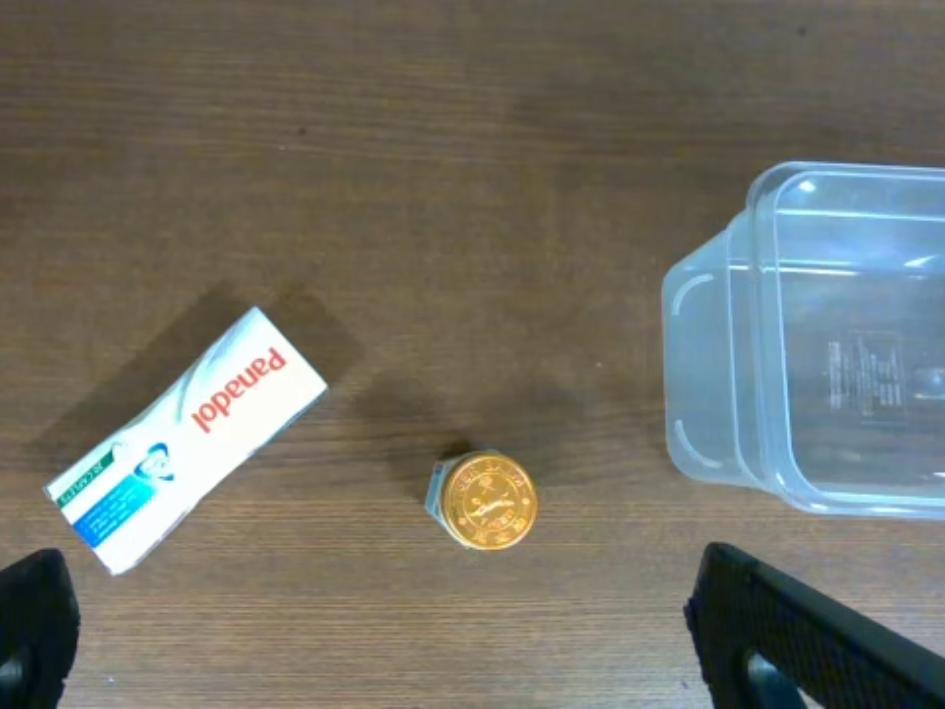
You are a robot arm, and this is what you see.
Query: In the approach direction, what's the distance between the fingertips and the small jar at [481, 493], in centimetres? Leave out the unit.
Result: 14.0
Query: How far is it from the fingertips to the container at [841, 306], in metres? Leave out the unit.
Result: 0.352
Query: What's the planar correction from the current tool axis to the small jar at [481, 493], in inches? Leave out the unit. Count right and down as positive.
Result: (+1.5, +3.7)
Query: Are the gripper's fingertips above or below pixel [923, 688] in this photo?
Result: above
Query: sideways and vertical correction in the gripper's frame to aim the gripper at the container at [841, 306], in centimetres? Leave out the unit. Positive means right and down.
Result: (+24.3, +5.4)
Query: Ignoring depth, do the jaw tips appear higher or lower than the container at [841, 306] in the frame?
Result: lower
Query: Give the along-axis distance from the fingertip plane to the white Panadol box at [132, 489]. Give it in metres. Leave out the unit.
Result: 0.147
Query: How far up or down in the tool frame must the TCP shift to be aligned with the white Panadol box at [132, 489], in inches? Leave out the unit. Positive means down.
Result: +3.8
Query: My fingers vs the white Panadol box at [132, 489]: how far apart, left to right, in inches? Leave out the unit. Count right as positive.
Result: -4.3
